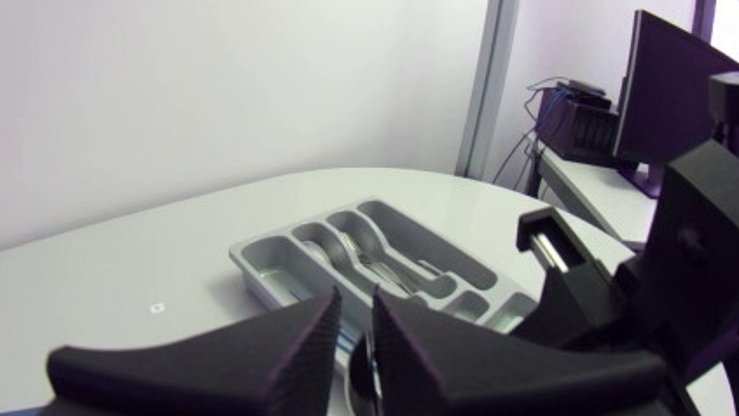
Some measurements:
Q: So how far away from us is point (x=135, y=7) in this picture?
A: 497 millimetres.
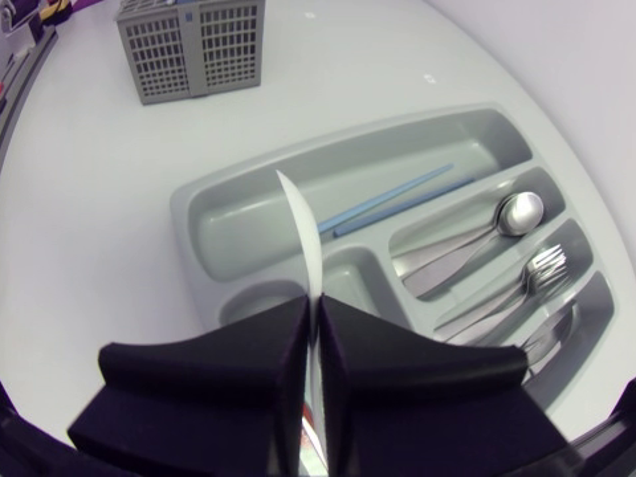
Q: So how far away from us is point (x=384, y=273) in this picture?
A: 189 millimetres.
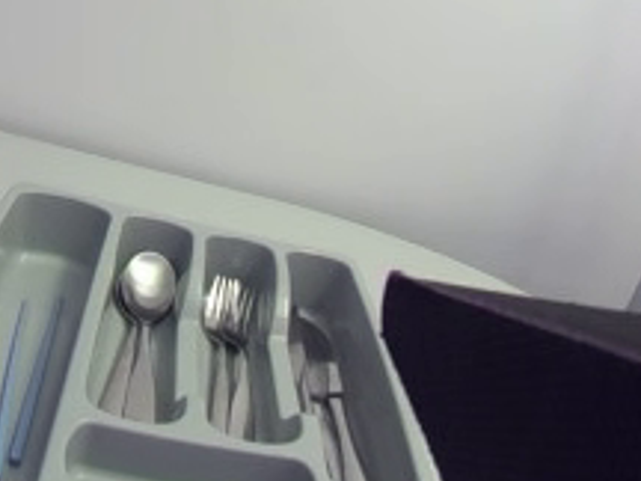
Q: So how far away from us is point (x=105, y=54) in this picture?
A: 727 millimetres.
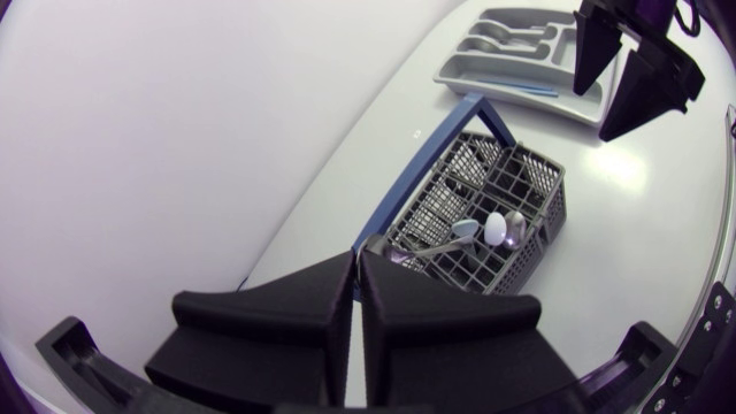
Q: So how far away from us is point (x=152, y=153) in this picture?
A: 550 millimetres.
